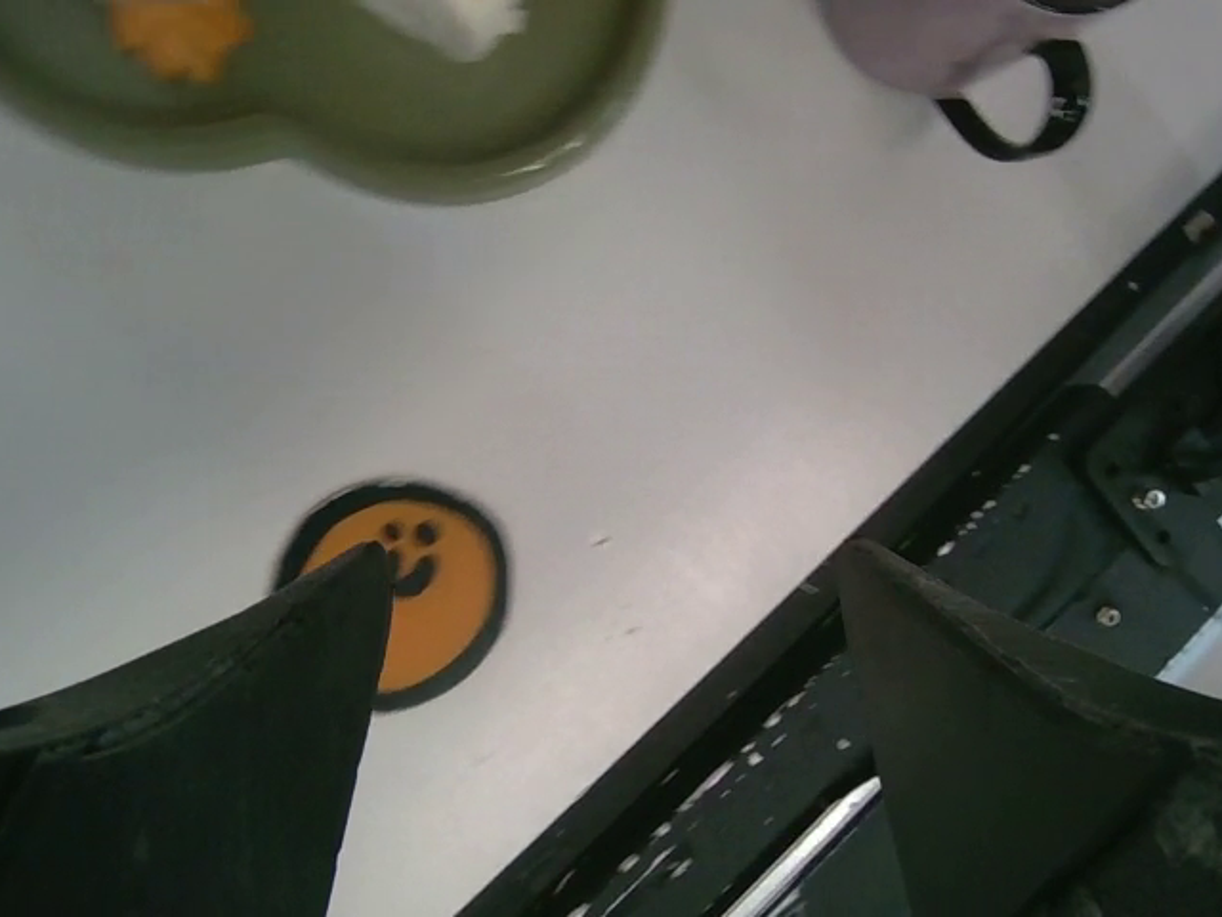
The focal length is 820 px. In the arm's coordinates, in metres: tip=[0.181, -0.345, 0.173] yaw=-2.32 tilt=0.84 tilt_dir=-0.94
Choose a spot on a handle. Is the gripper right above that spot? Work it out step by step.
Handle: pixel (1062, 52)
Going straight down, the gripper lands at: (532, 484)
Gap right in the image ≈ 0.159 m
Gap up in the image ≈ 0.138 m
Image right, in the arm's axes = (cos(yaw), sin(yaw)) = (cos(-2.32), sin(-2.32)) = (-0.681, -0.732)
Image up, in the arm's axes = (-sin(yaw), cos(yaw)) = (0.732, -0.681)
Move = gap right × image right + gap up × image up = 0.159 × (-0.681, -0.732) + 0.138 × (0.732, -0.681) = (-0.007, -0.210) m
New position = tip + move = (0.181, -0.345) + (-0.007, -0.210) = (0.174, -0.555) m
Length of the move = √((-0.007)² + (-0.210)²) = 0.210 m
Lined up (within 0.02 m)? 0.210 ≥ 0.02, so no
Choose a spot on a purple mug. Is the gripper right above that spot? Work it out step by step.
Purple mug: pixel (927, 46)
Going straight down, the gripper lands at: (532, 484)
Gap right in the image ≈ 0.136 m
Gap up in the image ≈ 0.154 m
Image right, in the arm's axes = (cos(yaw), sin(yaw)) = (cos(-2.32), sin(-2.32)) = (-0.681, -0.732)
Image up, in the arm's axes = (-sin(yaw), cos(yaw)) = (0.732, -0.681)
Move = gap right × image right + gap up × image up = 0.136 × (-0.681, -0.732) + 0.154 × (0.732, -0.681) = (0.020, -0.204) m
New position = tip + move = (0.181, -0.345) + (0.020, -0.204) = (0.201, -0.549) m
Length of the move = √(0.020² + (-0.204)²) = 0.205 m
Lined up (within 0.02 m)? 0.205 ≥ 0.02, so no
